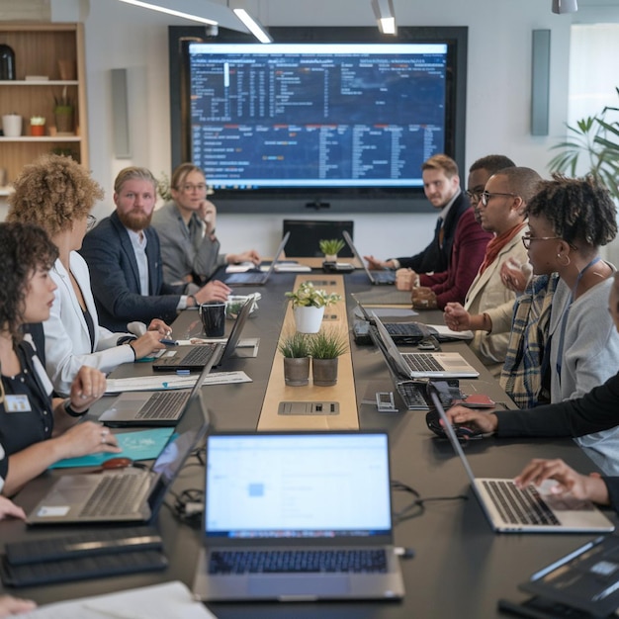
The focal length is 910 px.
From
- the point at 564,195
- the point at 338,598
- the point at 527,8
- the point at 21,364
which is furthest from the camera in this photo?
the point at 527,8

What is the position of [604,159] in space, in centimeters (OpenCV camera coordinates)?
(215, -109, 668)

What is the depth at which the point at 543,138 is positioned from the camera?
23.4 ft

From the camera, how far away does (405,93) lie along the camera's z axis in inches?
279

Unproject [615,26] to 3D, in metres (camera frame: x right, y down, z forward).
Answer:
(2.34, -2.17, 6.99)

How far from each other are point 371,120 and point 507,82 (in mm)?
1091

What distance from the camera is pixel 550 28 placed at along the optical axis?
6980 millimetres

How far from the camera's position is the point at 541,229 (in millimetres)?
2680

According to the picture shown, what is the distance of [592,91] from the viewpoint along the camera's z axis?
279 inches

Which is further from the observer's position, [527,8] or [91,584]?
[527,8]

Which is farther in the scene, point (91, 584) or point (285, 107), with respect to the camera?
point (285, 107)

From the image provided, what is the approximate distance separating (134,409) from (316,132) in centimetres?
509

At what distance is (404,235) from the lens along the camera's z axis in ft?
24.0

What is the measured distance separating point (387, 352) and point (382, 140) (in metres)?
4.85

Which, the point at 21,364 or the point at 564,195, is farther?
the point at 564,195

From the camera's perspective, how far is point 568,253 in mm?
2617

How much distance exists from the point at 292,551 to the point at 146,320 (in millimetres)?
2813

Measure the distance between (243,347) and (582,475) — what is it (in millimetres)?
1570

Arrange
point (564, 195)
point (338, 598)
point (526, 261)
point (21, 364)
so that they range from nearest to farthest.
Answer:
1. point (338, 598)
2. point (21, 364)
3. point (564, 195)
4. point (526, 261)

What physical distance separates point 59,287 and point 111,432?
888mm

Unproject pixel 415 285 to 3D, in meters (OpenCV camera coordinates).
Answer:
(0.57, -0.13, 4.91)

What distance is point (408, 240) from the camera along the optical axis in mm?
7332

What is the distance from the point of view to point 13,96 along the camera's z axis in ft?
23.6
